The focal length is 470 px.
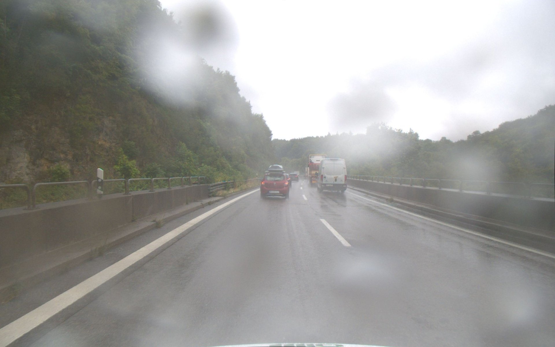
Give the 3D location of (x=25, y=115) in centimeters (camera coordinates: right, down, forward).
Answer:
(-1370, -281, 2486)

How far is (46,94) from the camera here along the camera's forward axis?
1049 inches

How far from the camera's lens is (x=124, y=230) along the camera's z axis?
10.5 m

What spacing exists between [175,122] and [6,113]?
66.2ft

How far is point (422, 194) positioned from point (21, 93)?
71.3 ft

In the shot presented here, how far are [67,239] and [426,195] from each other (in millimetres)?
17440

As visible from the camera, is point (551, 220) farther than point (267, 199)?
No

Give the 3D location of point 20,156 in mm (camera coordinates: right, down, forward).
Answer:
(-13565, -699, 24216)

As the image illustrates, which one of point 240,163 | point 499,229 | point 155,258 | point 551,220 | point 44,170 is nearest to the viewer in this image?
point 155,258

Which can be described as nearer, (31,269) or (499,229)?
(31,269)

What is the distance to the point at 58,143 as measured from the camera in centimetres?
2610

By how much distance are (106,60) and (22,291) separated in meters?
30.0

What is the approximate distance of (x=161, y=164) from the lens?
3394 cm

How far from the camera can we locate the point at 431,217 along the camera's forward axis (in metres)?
16.7

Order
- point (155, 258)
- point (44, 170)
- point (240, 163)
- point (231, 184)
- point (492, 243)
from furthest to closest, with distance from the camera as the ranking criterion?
point (240, 163), point (231, 184), point (44, 170), point (492, 243), point (155, 258)

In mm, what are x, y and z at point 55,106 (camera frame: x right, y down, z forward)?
(-13087, -3514, 26908)

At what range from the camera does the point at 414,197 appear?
24173 mm

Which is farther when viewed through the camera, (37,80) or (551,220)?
(37,80)

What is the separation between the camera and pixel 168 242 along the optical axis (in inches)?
394

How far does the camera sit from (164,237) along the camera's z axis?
1087 cm

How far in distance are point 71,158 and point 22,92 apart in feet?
13.7

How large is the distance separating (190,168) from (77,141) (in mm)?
10559

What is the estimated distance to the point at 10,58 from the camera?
988 inches
